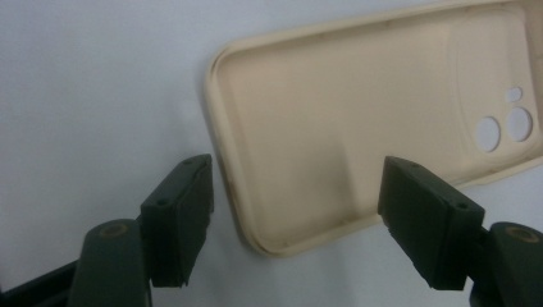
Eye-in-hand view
Operator: Checking: how far is the beige case located at 357,128 from my camera right now?
Robot: 0.120 meters
Operator: Please tell me the depth of pixel 101,137 as seen from the camera.
Robot: 0.097 meters
Operator: Nearer to camera: pixel 218,63, or pixel 158,242?
Robot: pixel 158,242
